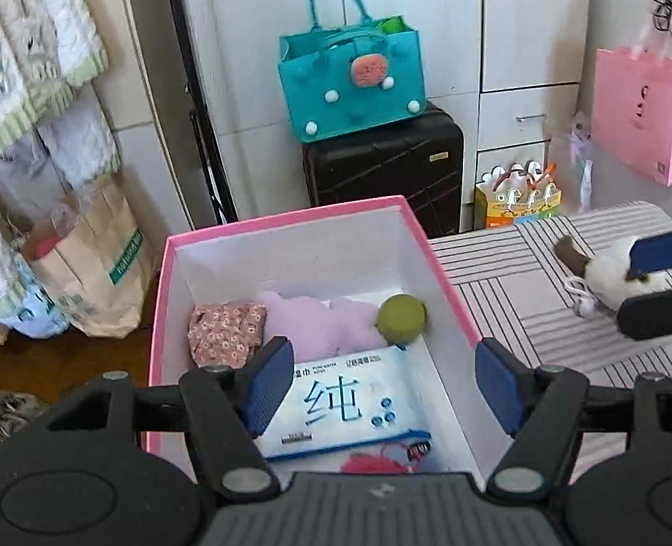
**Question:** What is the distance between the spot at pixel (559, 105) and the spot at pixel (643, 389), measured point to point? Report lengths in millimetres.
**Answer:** 1371 millimetres

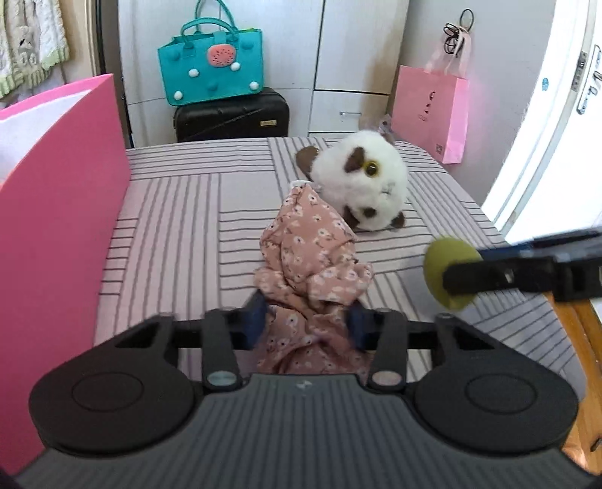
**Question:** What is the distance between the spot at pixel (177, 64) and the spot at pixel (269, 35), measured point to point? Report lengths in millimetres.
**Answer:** 352 millimetres

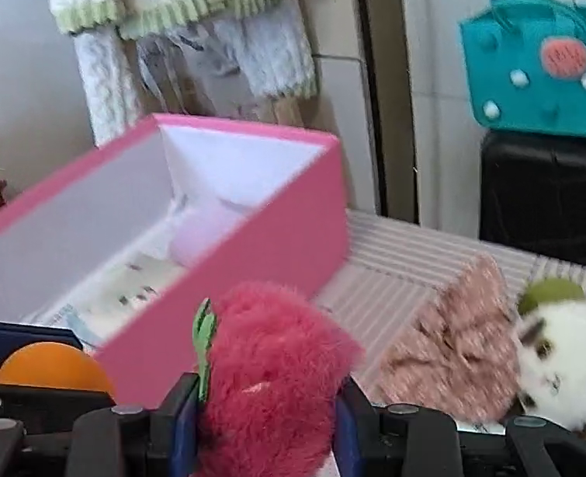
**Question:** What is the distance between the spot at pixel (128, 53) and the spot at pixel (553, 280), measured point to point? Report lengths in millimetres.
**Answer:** 1001 millimetres

